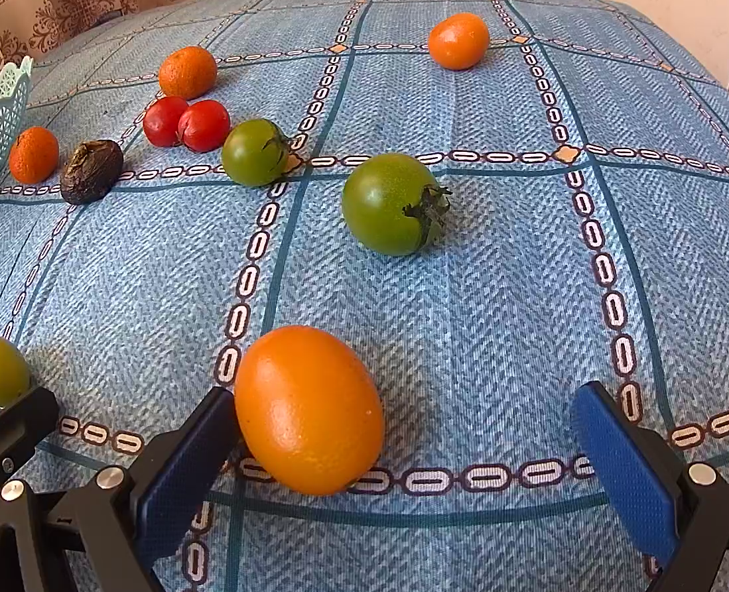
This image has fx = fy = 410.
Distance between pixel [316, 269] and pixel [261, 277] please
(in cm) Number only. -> 2.0
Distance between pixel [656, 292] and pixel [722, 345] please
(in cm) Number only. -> 3.3
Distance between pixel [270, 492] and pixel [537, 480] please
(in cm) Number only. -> 7.2
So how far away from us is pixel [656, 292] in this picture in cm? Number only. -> 11.6
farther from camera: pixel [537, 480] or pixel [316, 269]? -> pixel [316, 269]
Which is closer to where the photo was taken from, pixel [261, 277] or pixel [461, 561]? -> pixel [461, 561]
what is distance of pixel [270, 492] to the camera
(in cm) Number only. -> 10.2
